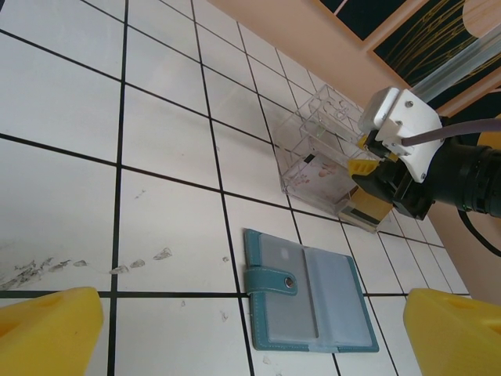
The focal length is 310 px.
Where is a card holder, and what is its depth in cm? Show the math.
Pixel: (308, 307)
Edges: (311, 248), (311, 351)
Size in pixels = 351 - 248 = 103 px
Real size ≈ 9.9 cm
Distance from the camera = focal length × real size / size in pixels = 310 × 9.9 / 103 = 29.8 cm
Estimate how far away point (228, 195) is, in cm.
30.5
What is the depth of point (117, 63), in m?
0.30
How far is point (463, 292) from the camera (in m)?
0.59
